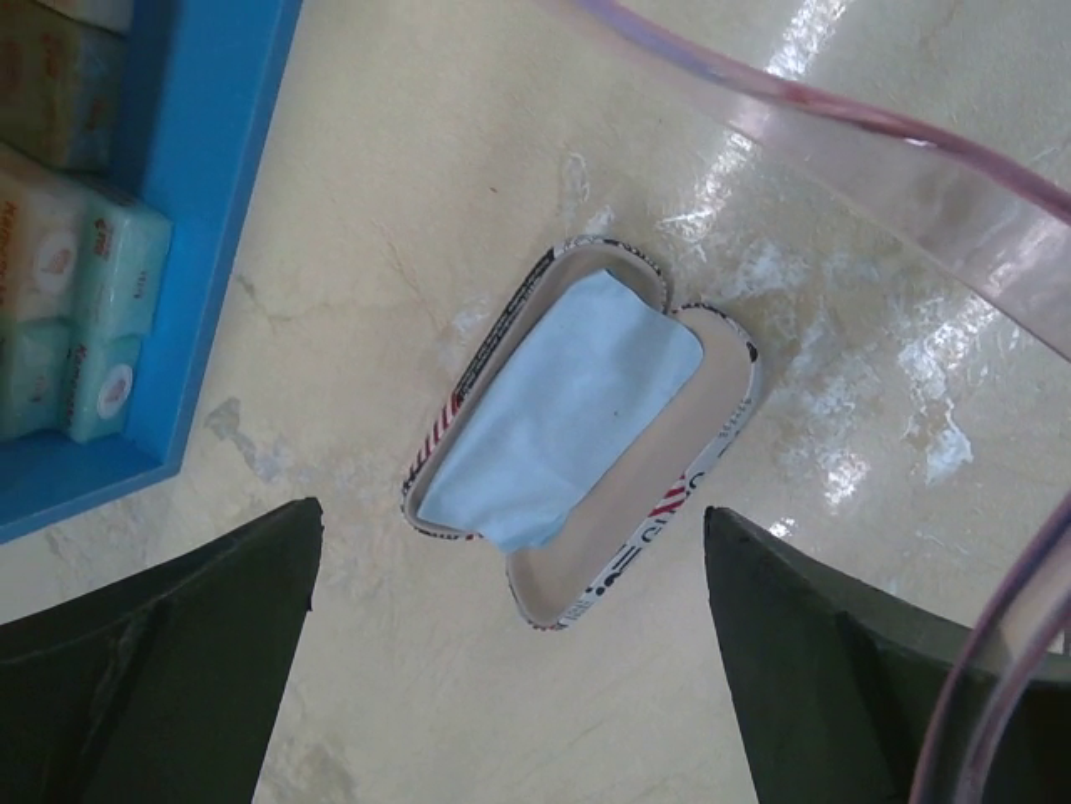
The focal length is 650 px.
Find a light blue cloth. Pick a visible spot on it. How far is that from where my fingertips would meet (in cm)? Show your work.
Where the fingertips would meet: pixel (510, 515), depth ≈ 14.8 cm
Light blue cloth: pixel (604, 360), depth ≈ 27.0 cm
Forward = object depth - fingertip depth = 27.0 - 14.8 = 12.2 cm
Right of the fingertips ≈ 3.2 cm
Down from the fingertips ≈ -4.3 cm
Total distance = √(forward² + right² + down²) = √(12.2² + 3.2² + (-4.3)²) = 13.3 cm
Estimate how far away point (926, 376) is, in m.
0.25
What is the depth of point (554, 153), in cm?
28.1
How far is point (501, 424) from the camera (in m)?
0.29
